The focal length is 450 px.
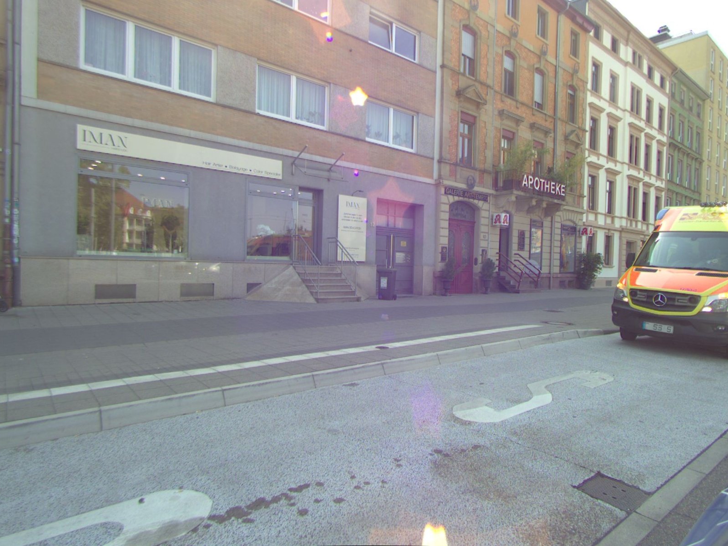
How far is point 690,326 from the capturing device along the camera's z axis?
23.8ft

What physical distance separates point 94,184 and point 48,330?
10291mm

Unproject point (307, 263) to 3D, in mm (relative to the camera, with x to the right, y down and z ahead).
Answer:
(-1794, -290, 14492)

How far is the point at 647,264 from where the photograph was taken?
27.6 feet

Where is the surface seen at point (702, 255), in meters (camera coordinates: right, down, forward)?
(6.92, -0.35, 9.09)

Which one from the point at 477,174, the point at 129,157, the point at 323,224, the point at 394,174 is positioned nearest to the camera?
the point at 129,157

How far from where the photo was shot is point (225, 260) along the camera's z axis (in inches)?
516

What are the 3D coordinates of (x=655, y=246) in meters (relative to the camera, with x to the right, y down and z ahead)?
(6.21, -0.53, 9.49)

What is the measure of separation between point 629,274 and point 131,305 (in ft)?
35.4

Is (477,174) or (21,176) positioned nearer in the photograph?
(21,176)

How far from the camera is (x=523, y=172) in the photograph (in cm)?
2052

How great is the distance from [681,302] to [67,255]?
12.7 metres

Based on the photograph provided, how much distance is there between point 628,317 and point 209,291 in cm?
1034

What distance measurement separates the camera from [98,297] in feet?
36.7

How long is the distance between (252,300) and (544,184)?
1563 centimetres

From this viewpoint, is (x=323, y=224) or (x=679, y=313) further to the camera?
(x=323, y=224)

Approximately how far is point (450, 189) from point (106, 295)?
1306 cm

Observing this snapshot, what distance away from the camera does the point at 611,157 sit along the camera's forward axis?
2868 cm

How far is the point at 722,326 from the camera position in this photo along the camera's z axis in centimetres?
701

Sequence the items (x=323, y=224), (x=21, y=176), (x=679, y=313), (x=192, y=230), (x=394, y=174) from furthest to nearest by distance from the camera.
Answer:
(x=394, y=174) → (x=323, y=224) → (x=192, y=230) → (x=21, y=176) → (x=679, y=313)

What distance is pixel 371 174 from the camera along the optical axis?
53.9ft

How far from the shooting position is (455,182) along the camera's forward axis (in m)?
18.8

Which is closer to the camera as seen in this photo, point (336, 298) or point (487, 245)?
point (336, 298)
